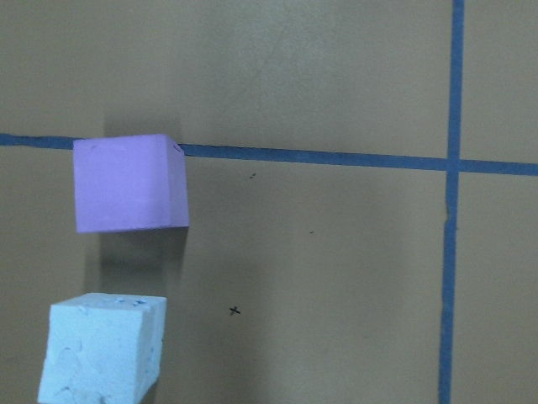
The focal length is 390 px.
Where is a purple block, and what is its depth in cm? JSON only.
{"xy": [129, 177], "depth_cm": 24.6}
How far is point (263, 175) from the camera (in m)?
0.308
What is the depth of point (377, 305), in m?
0.301
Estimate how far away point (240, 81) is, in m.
0.313
